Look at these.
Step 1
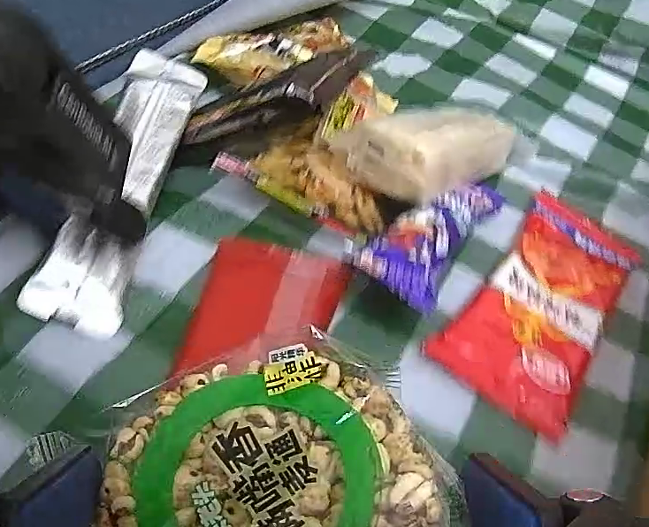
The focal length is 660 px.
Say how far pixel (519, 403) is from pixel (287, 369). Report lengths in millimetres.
146
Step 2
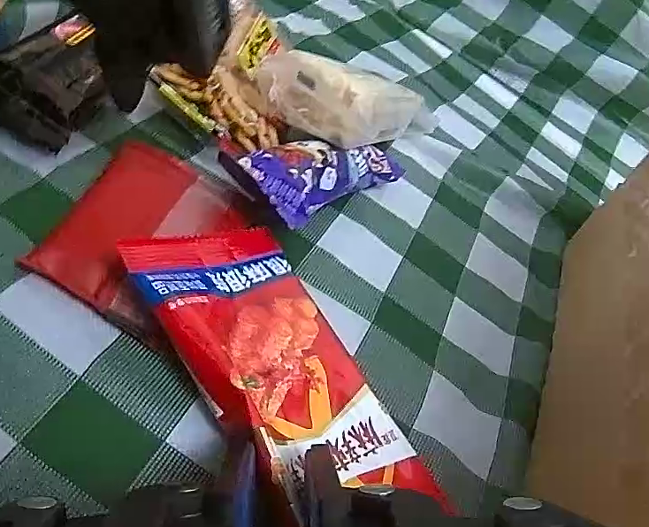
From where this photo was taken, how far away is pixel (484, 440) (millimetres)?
223
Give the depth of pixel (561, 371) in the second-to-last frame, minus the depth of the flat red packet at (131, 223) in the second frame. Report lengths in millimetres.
52
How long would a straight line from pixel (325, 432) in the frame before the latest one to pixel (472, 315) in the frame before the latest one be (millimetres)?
163
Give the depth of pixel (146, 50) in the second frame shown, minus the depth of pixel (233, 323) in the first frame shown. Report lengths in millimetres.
-65
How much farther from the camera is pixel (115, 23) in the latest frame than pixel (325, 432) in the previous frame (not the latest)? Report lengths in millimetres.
47
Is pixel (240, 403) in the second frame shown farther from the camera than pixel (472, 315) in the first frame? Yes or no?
no
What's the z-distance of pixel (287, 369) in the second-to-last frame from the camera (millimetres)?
125
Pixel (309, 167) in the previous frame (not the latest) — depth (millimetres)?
285
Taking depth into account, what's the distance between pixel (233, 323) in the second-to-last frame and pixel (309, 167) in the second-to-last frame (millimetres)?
82
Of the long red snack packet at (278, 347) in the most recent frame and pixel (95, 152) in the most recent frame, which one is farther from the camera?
pixel (95, 152) in the most recent frame
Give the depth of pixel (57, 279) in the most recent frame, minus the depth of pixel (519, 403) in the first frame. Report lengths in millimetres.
-62
